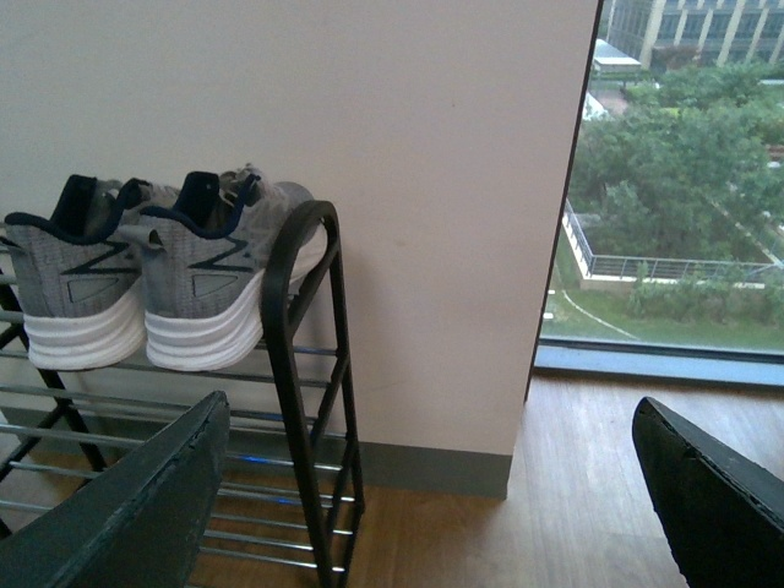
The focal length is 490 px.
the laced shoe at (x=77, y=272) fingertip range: 34 cm.
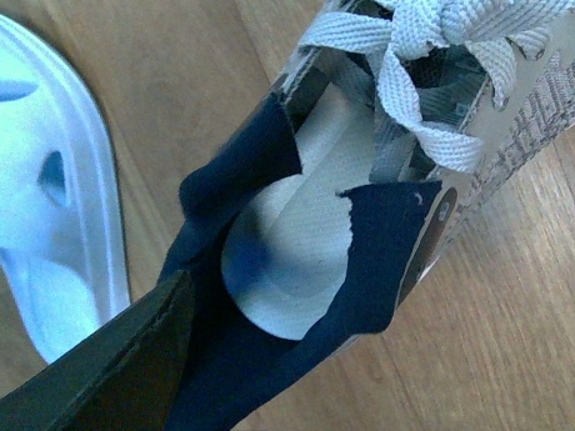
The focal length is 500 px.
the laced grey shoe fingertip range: 6 cm.
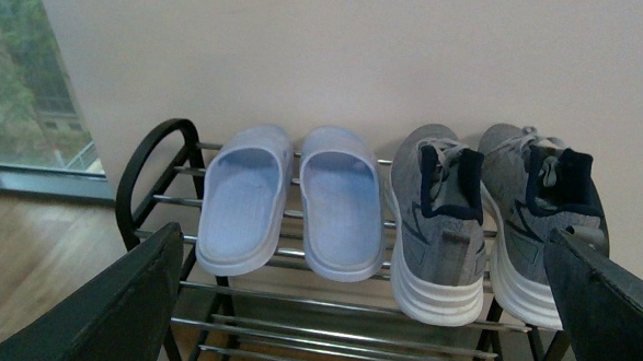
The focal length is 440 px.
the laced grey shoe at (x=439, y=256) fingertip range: 28 cm.
